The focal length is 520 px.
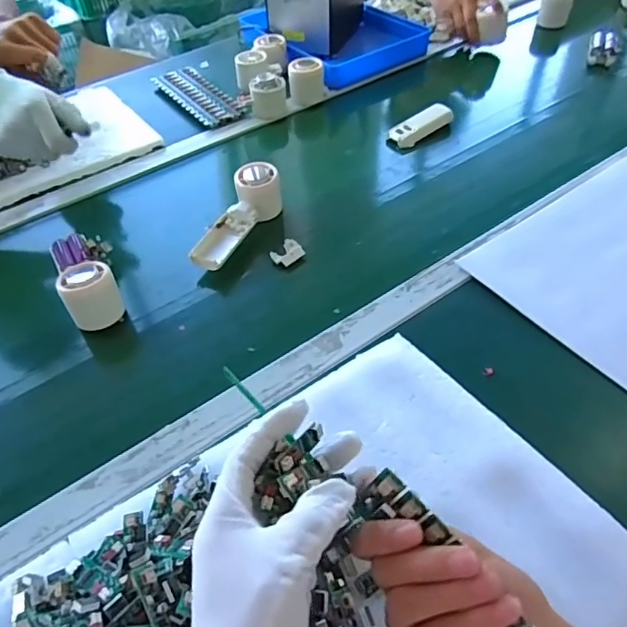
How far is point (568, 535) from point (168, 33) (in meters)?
2.273

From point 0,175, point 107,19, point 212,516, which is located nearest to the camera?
point 212,516

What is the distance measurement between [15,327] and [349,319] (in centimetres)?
109.2

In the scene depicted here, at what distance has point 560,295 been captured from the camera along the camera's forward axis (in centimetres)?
56.4

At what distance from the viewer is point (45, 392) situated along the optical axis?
491 millimetres

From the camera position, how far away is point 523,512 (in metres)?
0.390

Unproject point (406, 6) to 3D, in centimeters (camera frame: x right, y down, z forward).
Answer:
(19.3, -63.7, 111.8)

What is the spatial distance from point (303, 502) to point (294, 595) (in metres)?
0.045

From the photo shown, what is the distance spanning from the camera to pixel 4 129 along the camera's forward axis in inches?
24.02

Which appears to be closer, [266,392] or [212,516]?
[212,516]

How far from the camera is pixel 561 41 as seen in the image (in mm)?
1099

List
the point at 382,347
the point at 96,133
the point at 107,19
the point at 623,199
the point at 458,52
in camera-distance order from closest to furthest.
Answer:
the point at 382,347, the point at 623,199, the point at 96,133, the point at 458,52, the point at 107,19

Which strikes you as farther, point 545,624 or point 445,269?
point 445,269

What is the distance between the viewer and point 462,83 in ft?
3.590

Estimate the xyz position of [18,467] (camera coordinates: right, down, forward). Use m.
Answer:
(-0.267, 0.139, 0.461)

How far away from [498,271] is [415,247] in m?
0.100

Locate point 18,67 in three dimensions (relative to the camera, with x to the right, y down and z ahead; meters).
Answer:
(-0.398, -0.331, 0.705)

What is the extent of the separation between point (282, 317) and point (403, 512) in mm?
324

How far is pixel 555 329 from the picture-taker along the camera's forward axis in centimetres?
53.9

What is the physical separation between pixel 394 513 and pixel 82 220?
2.764 ft

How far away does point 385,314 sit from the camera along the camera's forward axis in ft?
1.845

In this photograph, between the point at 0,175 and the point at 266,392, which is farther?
the point at 0,175

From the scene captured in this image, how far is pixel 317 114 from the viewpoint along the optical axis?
92.3 centimetres
